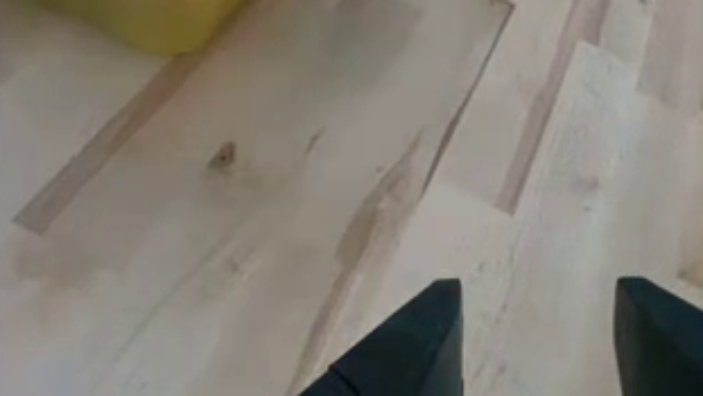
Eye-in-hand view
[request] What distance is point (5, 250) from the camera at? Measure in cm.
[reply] 28.1 centimetres from the camera.
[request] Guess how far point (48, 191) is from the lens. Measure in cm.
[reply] Around 29.7 centimetres.
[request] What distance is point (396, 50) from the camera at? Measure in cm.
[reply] 38.5 centimetres, roughly.
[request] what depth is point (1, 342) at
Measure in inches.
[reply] 10.3 inches from the camera.
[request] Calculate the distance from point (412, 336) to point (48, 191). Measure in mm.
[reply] It comes to 245 millimetres.
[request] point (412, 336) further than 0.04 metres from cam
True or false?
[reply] true
